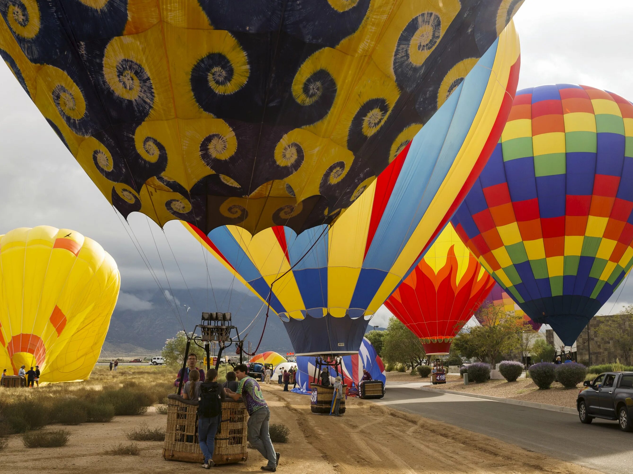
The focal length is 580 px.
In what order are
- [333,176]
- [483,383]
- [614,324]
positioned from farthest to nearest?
[614,324] → [483,383] → [333,176]

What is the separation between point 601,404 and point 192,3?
12.2 metres

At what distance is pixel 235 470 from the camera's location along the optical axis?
25.0 feet

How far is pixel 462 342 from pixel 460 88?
3201 centimetres

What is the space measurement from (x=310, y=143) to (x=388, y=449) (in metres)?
5.64

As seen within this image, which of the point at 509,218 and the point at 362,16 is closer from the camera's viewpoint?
the point at 362,16

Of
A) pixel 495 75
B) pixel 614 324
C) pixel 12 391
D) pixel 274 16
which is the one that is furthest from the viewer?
pixel 614 324

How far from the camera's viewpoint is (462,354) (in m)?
55.7

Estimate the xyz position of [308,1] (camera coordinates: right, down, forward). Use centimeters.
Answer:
(-8, -251, 618)

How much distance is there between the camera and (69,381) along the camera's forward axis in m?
29.4

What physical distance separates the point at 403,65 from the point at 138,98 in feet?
10.5

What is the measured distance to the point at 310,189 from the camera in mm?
7933

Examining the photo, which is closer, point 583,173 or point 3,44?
point 3,44

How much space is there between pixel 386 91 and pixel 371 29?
89 centimetres

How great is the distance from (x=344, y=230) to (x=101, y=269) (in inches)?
607

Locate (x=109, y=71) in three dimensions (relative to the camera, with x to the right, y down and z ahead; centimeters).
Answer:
(-235, -188, 657)

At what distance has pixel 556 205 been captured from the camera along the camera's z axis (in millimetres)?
22675

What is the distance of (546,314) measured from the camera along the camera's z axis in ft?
78.3

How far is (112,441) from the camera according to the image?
33.3ft

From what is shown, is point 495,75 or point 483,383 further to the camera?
point 483,383

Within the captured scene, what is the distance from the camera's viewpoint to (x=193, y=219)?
8.33 metres

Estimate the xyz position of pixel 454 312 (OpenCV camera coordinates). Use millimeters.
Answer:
(7712, 4190, 32354)

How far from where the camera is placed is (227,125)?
697 cm
